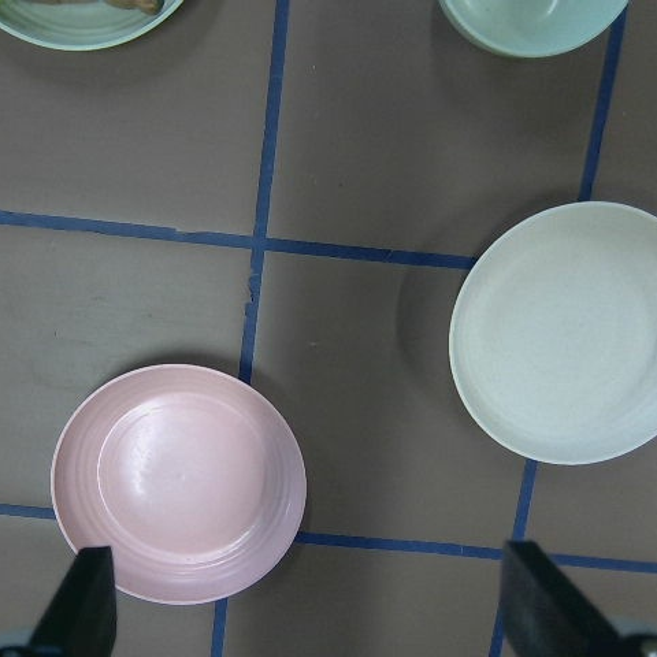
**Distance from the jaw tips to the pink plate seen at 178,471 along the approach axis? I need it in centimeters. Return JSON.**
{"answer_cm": 35.1}

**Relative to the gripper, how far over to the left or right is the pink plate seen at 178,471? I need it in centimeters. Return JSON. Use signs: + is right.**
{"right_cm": -7.7}

